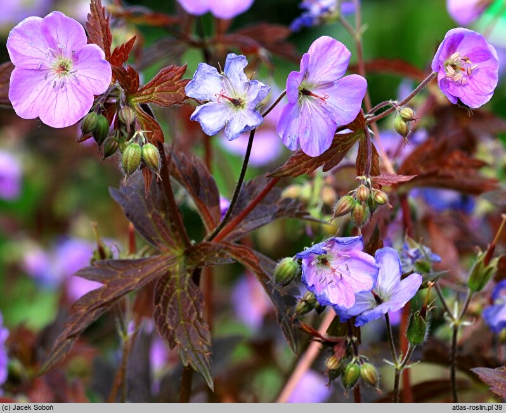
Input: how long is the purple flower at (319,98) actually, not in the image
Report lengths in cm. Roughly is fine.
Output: 3
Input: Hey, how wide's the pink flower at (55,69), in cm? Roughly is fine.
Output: 3
